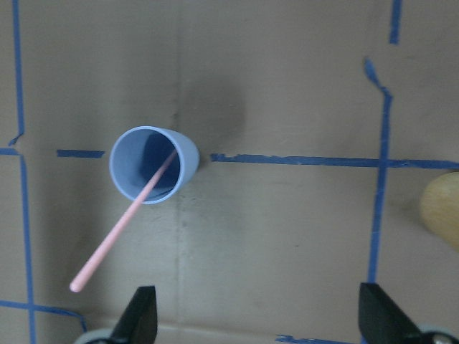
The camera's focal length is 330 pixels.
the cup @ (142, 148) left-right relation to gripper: left
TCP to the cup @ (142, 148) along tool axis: 238 millimetres
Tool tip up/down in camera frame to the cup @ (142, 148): up
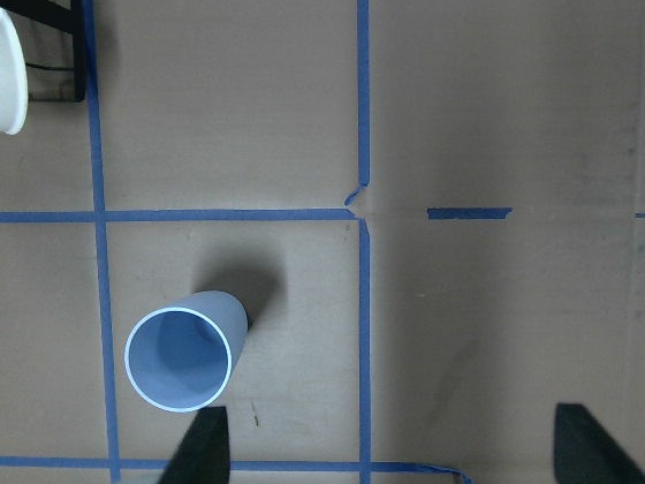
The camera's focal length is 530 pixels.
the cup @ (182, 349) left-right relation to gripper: left
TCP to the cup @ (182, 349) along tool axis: 296 millimetres
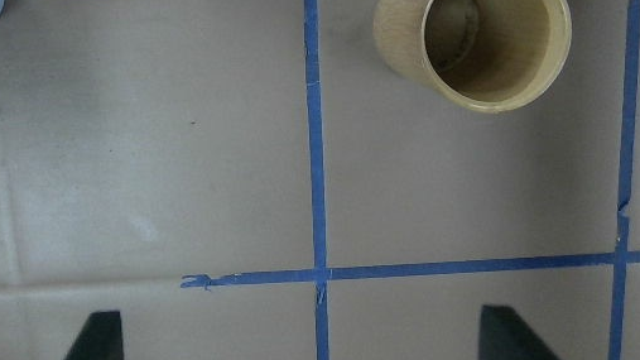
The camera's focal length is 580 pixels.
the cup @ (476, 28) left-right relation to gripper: right
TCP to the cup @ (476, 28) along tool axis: 267 millimetres
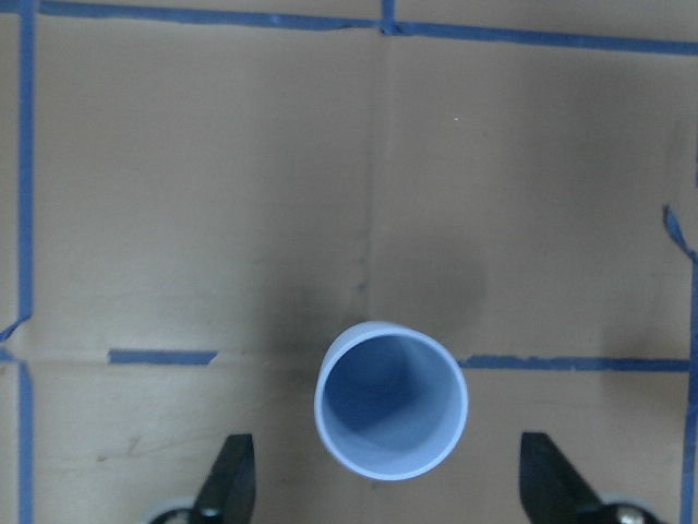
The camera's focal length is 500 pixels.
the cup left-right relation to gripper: right
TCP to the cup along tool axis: 197 millimetres
